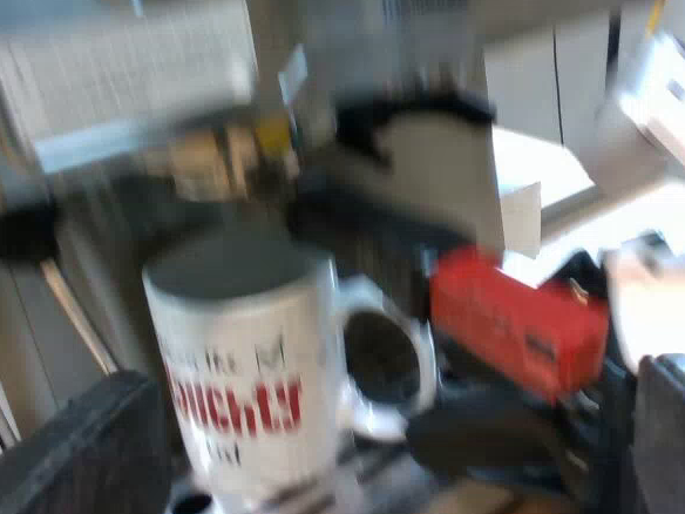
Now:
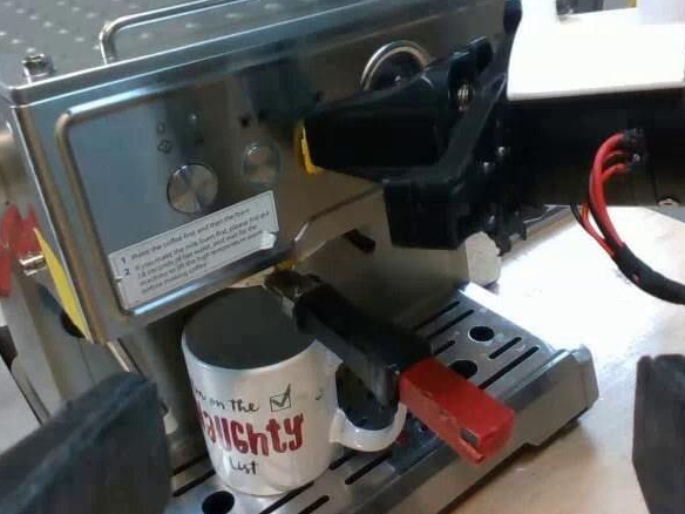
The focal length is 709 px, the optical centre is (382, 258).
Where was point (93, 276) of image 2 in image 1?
out of view
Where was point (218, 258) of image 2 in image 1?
[165, 90]
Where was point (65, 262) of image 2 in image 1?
out of view
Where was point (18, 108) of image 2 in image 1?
out of view
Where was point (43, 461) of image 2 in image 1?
on the gripper
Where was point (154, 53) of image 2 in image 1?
out of view
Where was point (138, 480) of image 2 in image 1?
on the gripper
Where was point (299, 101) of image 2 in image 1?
out of view
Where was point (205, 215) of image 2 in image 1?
[143, 14]
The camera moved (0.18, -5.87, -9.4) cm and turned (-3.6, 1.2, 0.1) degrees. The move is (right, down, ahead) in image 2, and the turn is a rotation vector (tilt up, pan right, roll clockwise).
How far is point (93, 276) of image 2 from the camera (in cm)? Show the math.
Match in image 1: out of view, so can't triangulate
Estimated depth ≈ 25.6 cm
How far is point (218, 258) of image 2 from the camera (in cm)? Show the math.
Match in image 1: (165, 90)
Lens distortion: small
Without the rotation = (165, 90) rotated by (3.6, -1.2, -0.1) degrees = (144, 41)
Shift in y = 41 - 258 = -217 px
Pixels from centre = 41 - 258 = -217 px
Depth = (focal length × move down - pixels from centre × move ahead) / shift = (709 × (-5.87) - (-217) × (-9.4)) / (-217) = (-4161.83 - 2039.8) / (-217) = -6201.63 / (-217) = 28.6 cm
